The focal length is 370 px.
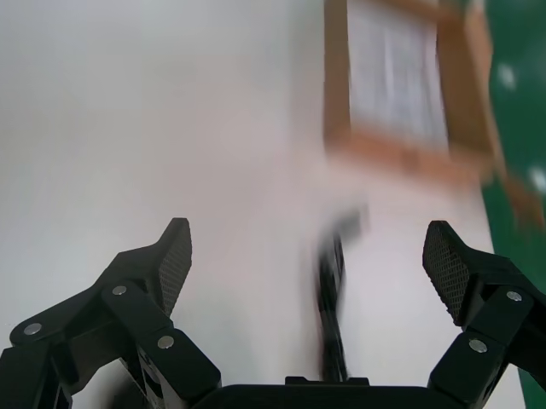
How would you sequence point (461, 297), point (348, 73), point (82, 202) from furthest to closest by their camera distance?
1. point (348, 73)
2. point (82, 202)
3. point (461, 297)

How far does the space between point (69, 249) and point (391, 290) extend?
0.869ft

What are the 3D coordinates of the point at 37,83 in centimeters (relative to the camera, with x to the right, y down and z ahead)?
(-18.9, -9.7, 30.5)

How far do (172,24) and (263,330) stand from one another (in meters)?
0.296

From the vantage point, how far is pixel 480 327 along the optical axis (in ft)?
0.283

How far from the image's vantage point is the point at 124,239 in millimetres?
283

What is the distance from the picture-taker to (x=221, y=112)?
34.5 centimetres

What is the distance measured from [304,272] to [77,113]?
22.7cm

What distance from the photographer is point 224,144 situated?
1.100 ft

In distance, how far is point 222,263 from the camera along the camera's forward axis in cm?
29.8

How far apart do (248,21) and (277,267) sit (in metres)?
0.258

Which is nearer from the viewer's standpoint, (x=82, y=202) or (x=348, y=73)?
(x=82, y=202)

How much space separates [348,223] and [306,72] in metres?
0.167

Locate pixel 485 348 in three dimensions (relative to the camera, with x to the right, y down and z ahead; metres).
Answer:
(0.047, 0.032, 0.080)

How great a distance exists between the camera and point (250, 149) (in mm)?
341

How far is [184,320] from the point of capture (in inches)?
10.89

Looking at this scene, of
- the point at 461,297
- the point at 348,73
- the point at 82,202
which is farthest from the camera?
the point at 348,73

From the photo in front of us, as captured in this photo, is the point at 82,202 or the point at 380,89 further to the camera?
the point at 380,89

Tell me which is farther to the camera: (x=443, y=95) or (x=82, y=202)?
(x=443, y=95)

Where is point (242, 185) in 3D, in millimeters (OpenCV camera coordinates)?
(-26, -17, 326)

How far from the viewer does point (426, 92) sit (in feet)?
1.405

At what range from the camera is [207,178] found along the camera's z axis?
320 millimetres

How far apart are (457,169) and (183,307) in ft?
1.013
